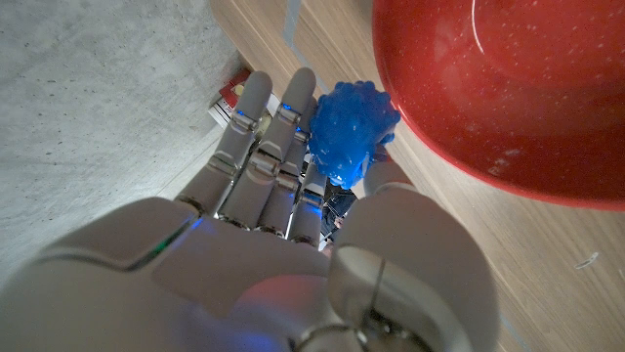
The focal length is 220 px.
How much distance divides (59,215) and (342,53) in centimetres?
101.8

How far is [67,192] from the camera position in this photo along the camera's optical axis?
2.162 ft

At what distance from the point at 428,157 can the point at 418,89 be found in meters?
0.131

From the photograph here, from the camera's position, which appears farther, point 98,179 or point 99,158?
point 98,179

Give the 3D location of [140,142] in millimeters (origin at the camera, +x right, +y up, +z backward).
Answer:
(-582, 125, -750)

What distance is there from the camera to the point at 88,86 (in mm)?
439

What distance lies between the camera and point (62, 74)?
1.259 feet

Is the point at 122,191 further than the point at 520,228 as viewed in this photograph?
Yes

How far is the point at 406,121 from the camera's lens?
17.1cm

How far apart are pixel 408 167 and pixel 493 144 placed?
16.5cm

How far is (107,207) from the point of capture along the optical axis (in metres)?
0.979

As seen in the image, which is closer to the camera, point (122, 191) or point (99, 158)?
point (99, 158)

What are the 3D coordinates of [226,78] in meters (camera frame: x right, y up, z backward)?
(-0.331, 0.382, -0.873)

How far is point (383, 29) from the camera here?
13.9cm

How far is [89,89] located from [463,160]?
0.653 meters

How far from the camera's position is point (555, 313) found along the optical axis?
0.289m

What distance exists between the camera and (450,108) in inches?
6.68

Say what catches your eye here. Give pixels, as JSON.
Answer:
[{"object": "bumpy blue stress ball", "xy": [351, 132]}]
